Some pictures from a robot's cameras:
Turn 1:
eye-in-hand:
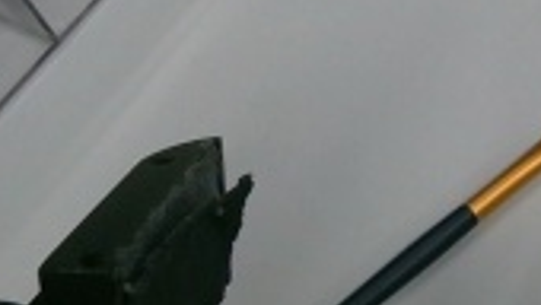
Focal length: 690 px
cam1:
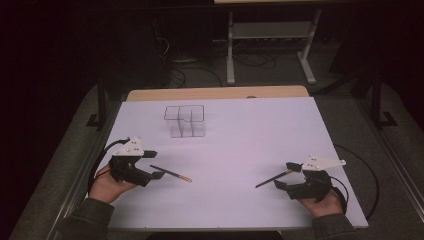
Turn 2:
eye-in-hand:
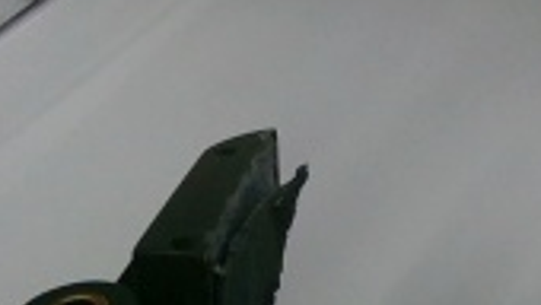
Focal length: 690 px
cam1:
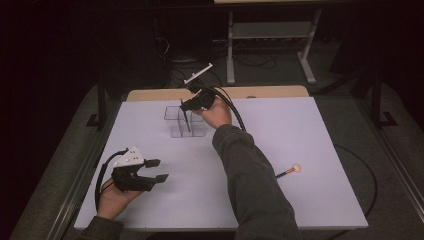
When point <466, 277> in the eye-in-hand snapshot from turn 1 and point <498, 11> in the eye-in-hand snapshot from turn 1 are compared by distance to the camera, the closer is point <466, 277> in the eye-in-hand snapshot from turn 1.
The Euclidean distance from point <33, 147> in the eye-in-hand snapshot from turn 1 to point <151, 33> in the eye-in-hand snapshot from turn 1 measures 5.6 centimetres.
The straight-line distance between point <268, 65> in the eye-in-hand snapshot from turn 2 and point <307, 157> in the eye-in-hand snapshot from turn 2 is 3.8 centimetres.
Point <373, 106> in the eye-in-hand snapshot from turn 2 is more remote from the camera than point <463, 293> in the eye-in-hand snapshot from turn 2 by 3.6 centimetres.
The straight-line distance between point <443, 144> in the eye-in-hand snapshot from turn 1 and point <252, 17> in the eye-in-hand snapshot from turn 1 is 8.5 centimetres.
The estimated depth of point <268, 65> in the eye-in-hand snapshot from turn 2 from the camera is 22.9 centimetres.
